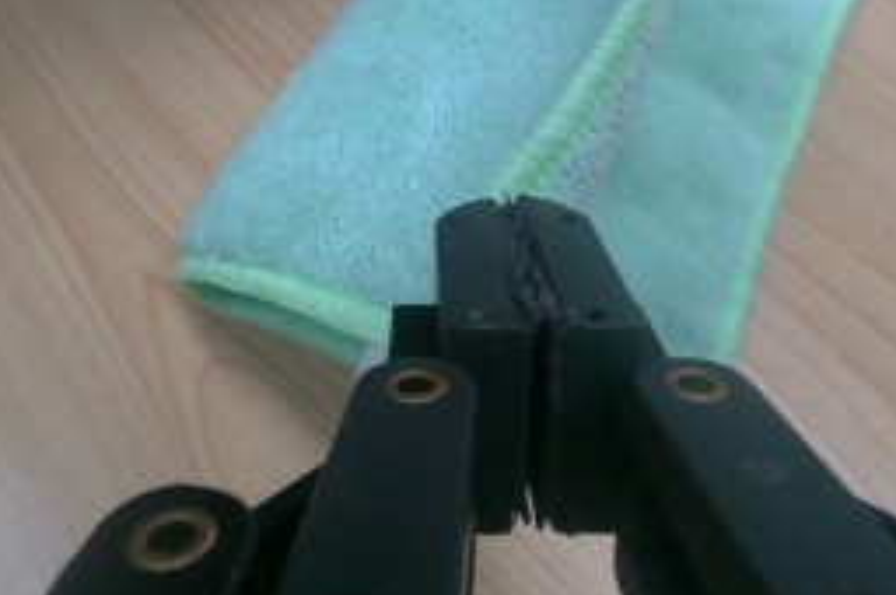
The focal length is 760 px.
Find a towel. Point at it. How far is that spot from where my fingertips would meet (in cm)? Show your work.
Where the fingertips would meet: at (500, 260), depth ~ 11.2 cm
Towel: at (572, 54), depth ~ 21.4 cm
Forward = object depth - fingertip depth = 21.4 - 11.2 = 10.2 cm
Right of the fingertips ~ 2.8 cm
Down from the fingertips ~ -5.2 cm
Distance = sqrt(forward**2 + right**2 + down**2) = sqrt(10.2**2 + 2.8**2 + (-5.2)**2) = 11.8 cm
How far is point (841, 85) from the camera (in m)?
0.21
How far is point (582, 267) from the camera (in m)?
0.09
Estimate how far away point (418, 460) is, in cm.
6.1
